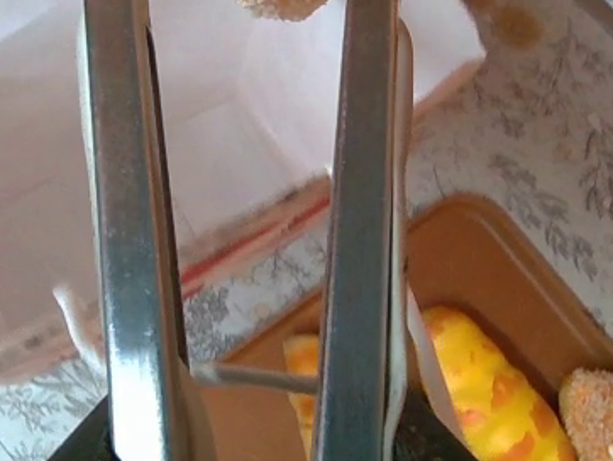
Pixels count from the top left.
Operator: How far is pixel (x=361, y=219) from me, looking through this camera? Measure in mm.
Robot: Depth: 81 millimeters.
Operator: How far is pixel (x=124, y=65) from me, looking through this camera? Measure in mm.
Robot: Depth: 83 millimeters.
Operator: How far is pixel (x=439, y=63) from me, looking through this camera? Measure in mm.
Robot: Depth: 217 millimeters.
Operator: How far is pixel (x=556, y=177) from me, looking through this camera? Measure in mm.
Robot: Depth: 494 millimeters.
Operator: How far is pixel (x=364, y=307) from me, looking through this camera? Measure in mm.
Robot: Depth: 78 millimeters.
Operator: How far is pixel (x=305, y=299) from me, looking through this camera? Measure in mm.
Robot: Depth: 430 millimeters.
